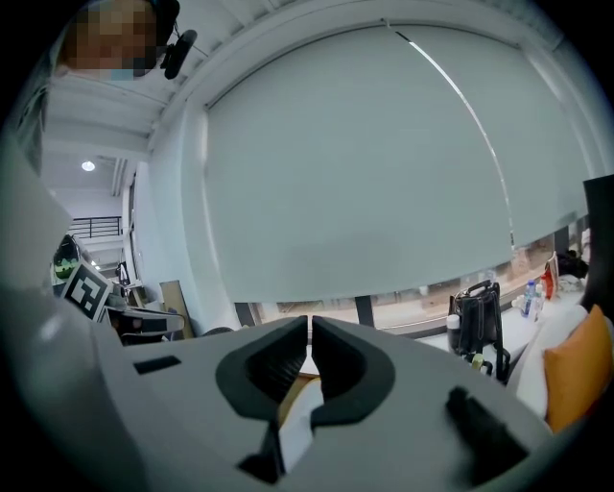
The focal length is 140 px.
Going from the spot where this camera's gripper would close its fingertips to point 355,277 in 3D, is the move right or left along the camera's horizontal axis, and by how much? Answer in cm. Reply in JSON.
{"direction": "right", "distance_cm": 20.9}

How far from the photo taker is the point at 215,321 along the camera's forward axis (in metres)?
0.830

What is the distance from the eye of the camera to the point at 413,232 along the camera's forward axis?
52.0cm

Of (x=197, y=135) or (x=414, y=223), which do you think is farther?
(x=197, y=135)

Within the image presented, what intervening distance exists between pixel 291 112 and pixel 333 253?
0.811m

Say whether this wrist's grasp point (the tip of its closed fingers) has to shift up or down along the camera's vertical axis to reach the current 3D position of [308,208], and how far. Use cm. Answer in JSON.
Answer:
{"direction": "up", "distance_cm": 23.1}

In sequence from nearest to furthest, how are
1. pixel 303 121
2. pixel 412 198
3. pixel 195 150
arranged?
pixel 412 198, pixel 303 121, pixel 195 150

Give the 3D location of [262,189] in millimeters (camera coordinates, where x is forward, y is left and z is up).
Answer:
(746, 263, 310)

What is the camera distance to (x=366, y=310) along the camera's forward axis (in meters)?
0.654

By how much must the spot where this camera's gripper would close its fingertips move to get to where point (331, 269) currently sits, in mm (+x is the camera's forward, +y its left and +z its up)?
(550, -105, -55)

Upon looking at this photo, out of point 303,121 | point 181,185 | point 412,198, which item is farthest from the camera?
point 181,185

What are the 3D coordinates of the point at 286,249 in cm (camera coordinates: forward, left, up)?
(72.8, 12.1, -1.7)

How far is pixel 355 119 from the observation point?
539mm

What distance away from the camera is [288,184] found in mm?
689

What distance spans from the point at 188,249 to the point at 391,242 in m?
1.152

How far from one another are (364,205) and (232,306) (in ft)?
3.642

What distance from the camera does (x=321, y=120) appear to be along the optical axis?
0.592m

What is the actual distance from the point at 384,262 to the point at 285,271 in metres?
0.480

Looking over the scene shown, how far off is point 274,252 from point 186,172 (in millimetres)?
920

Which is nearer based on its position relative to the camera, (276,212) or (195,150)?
(276,212)

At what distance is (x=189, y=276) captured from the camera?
2.627 feet

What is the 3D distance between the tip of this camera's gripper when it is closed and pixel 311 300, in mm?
645

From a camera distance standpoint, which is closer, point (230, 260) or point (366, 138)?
point (366, 138)

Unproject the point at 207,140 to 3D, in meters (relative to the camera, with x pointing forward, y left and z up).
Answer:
(0.910, 0.866, 0.891)

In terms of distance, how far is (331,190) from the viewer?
0.619 m

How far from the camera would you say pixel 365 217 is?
0.583 m

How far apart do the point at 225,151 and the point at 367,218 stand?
3.408 ft
